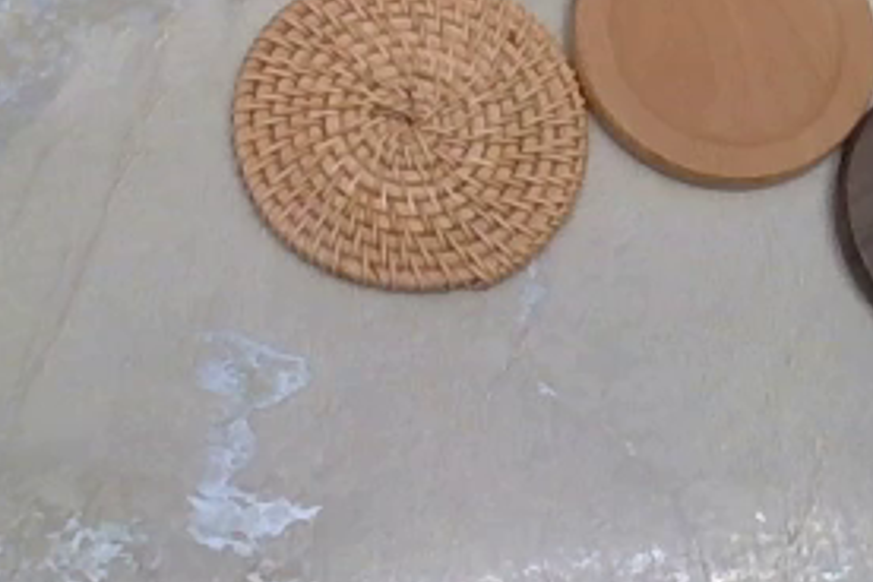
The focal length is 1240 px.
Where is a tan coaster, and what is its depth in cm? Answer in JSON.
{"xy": [409, 124], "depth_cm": 34.4}
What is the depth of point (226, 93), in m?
0.348
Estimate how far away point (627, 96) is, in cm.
34.8
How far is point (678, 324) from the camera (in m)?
0.340
